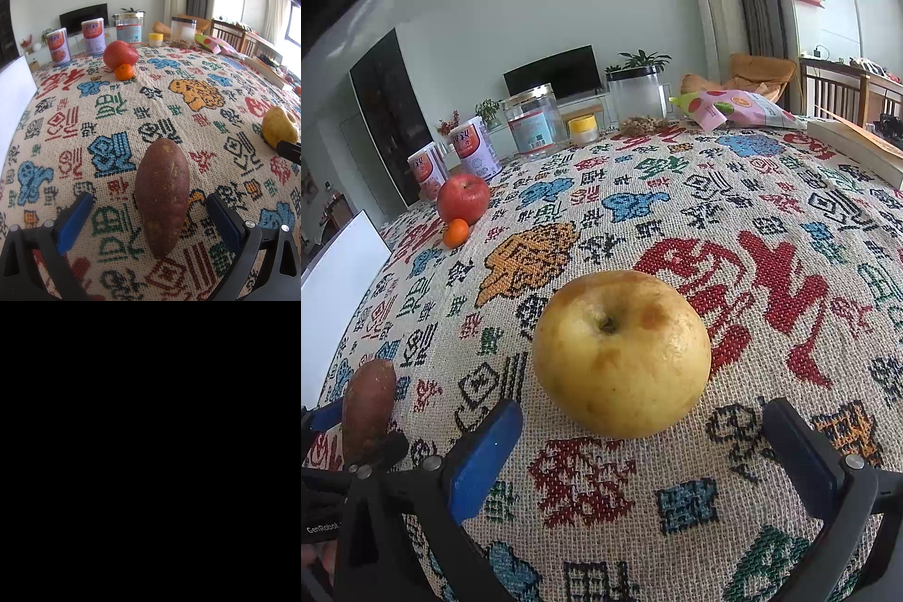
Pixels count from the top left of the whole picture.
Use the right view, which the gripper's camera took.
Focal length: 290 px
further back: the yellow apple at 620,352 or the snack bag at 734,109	The snack bag
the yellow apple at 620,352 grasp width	6 cm
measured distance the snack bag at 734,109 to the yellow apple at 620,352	42 cm
